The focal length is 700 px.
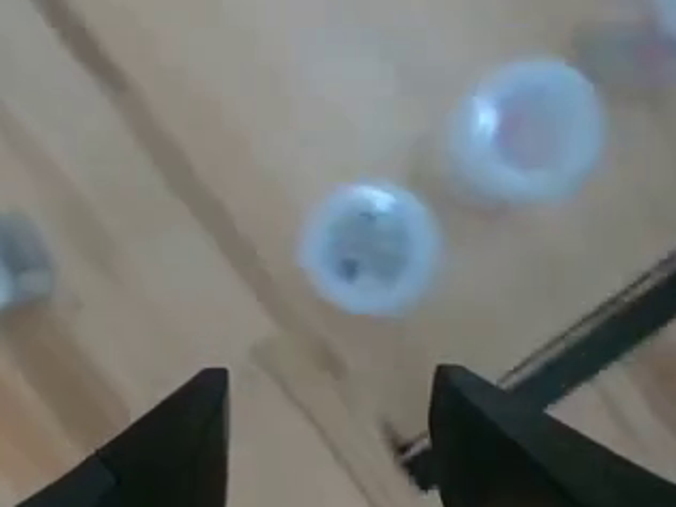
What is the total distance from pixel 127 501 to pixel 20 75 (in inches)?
13.76

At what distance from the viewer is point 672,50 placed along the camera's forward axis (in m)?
0.371

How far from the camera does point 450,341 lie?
0.373 metres

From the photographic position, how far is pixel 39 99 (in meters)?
0.357

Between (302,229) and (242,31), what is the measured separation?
0.351ft

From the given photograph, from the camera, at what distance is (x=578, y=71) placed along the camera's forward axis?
1.209 ft

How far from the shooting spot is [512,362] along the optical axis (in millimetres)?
375

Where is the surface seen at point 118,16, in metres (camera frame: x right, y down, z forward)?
(-0.115, -0.123, 0.357)

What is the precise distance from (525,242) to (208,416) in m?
0.309

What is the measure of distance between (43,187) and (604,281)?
298 mm

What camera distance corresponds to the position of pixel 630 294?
0.371 metres

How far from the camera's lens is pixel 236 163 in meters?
0.364

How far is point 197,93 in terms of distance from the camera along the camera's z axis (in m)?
0.361

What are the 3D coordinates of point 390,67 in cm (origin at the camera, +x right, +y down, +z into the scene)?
(2.6, -9.5, 36.5)

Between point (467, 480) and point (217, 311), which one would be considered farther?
point (217, 311)

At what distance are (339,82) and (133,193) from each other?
0.122 m

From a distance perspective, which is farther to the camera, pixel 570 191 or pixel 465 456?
pixel 570 191

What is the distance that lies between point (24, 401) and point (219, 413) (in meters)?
0.321

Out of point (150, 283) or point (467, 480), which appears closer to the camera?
point (467, 480)

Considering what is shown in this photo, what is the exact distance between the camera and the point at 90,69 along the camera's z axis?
1.174 feet

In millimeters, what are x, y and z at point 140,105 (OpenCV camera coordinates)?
(-104, -77, 360)
